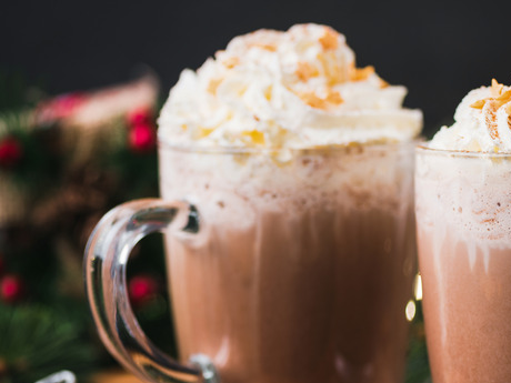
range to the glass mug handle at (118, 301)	18.4 in
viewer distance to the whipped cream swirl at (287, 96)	18.5 in
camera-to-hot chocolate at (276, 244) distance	18.6 in
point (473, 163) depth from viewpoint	16.8 in
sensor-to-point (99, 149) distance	25.2 in
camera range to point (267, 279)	18.7 in
